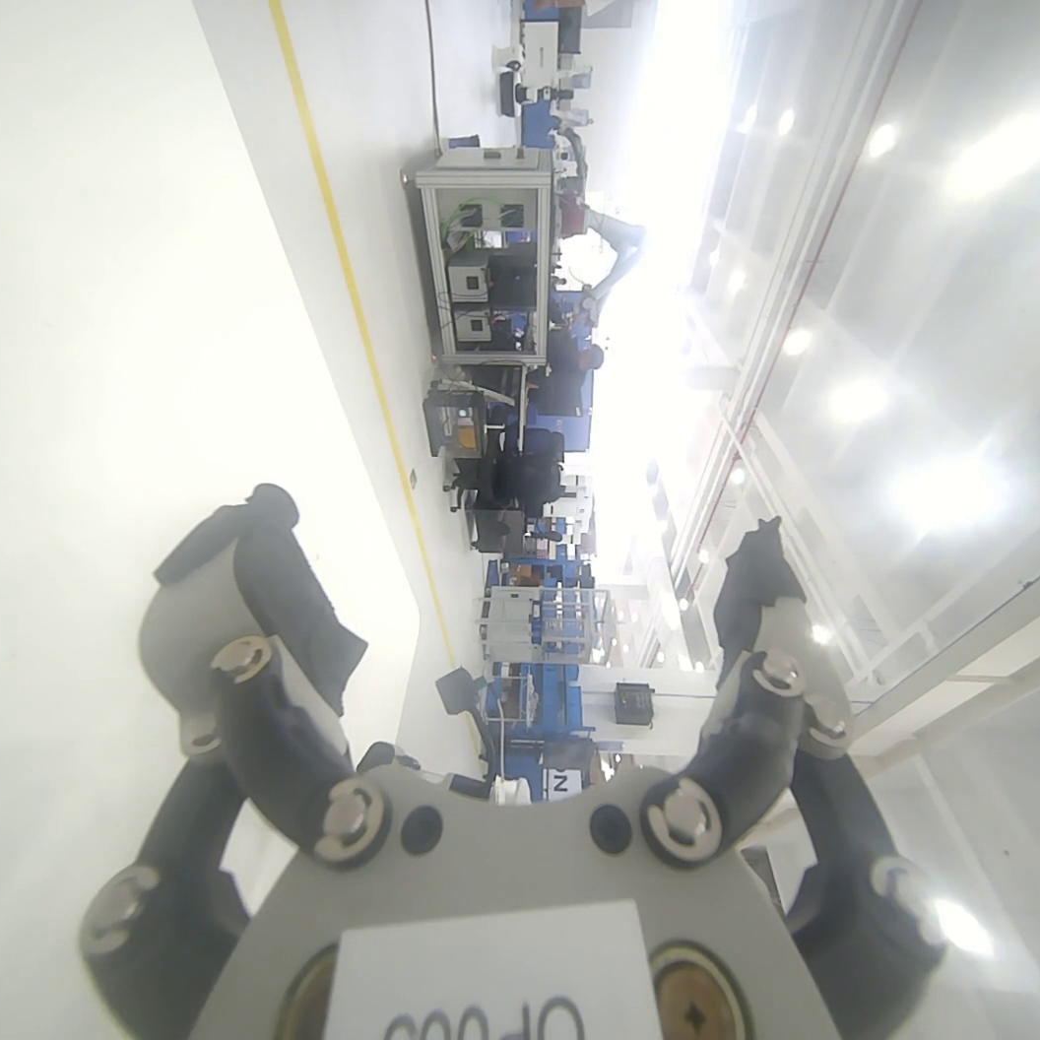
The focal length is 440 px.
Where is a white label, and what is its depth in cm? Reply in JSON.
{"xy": [487, 969], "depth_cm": 5.6}
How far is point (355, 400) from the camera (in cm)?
213.7
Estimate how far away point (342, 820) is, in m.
0.07
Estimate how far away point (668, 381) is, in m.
6.35
